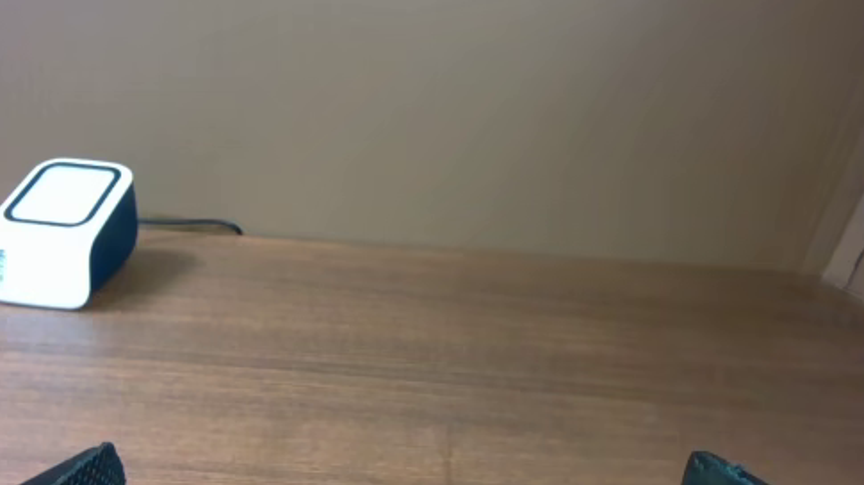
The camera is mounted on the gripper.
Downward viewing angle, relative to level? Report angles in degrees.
approx. 23 deg
